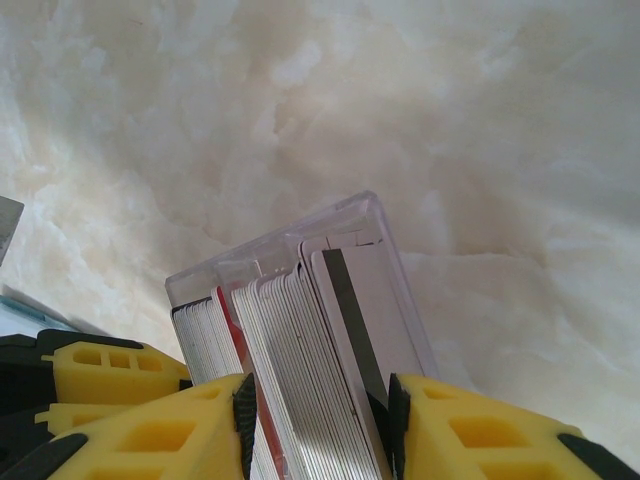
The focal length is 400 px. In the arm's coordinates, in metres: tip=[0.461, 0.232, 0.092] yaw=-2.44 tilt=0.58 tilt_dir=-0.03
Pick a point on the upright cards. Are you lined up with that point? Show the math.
Upright cards: at (300, 380)
Going straight down, the gripper lands at: (333, 382)
Gap right in the image: about -0.011 m
Gap up in the image: about -0.002 m
Image right, in the arm's axes = (cos(yaw), sin(yaw)) = (cos(-2.44), sin(-2.44)) = (-0.764, -0.645)
Image up, in the arm's axes = (-sin(yaw), cos(yaw)) = (0.645, -0.764)
Move = gap right * image right + gap up * image up = -0.011 * (-0.764, -0.645) + (-0.002) * (0.645, -0.764) = (0.007, 0.009) m
Goal = tip + move = (0.461, 0.232) + (0.007, 0.009) = (0.468, 0.241) m
Distance to move = sqrt(0.007^2 + 0.009^2) = 0.011 m
Lined up (within 0.02 m)? 0.011 < 0.02, so yes
